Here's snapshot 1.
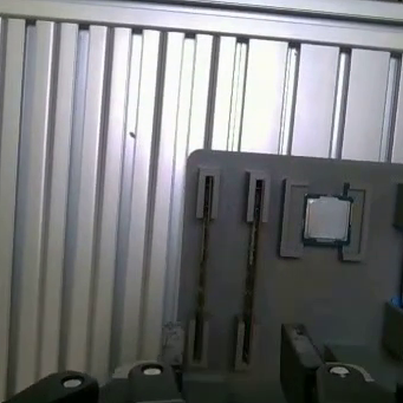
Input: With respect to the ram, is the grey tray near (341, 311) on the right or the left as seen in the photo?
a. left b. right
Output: b.
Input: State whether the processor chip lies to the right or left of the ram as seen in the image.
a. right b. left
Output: a.
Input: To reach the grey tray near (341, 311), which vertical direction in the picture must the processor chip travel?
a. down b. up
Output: a.
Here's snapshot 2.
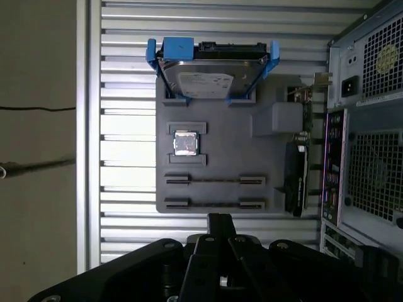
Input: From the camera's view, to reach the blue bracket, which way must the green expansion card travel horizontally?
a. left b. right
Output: a.
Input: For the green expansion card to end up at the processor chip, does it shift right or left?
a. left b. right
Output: a.
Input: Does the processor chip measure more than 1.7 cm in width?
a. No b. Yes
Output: b.
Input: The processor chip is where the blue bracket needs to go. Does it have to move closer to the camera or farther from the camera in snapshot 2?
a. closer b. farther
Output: b.
